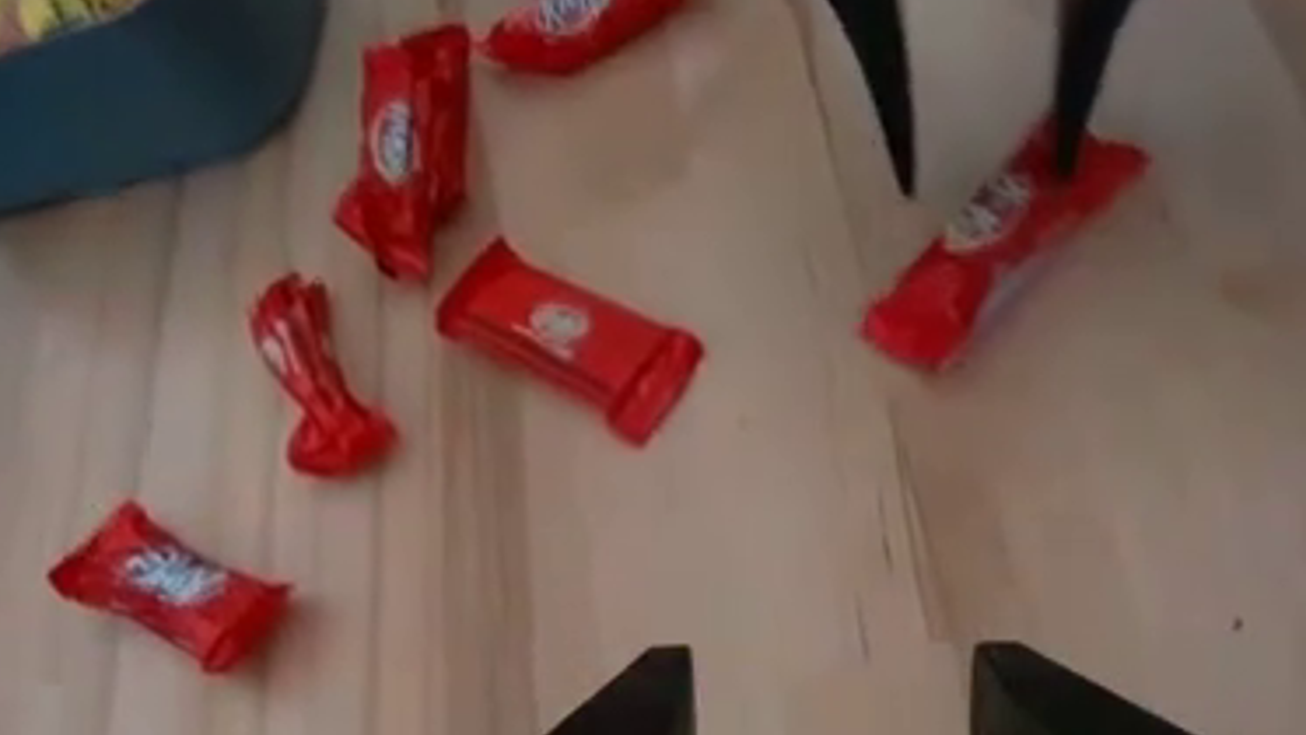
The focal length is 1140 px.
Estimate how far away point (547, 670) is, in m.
0.31
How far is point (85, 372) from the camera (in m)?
0.42
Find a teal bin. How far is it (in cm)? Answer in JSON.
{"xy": [152, 92], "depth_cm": 41.6}
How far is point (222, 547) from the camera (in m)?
0.37
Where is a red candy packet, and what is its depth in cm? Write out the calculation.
Position in the image: (1031, 208)
Edge pixels: (886, 352), (1097, 142)
Apparent span = sqrt((1097 - 886)**2 + (352 - 142)**2) = 298 px
Real span ~ 8.8 cm
Distance from the camera = focal length * real span / apparent span = 1140 * 8.8 / 298 = 33.7 cm
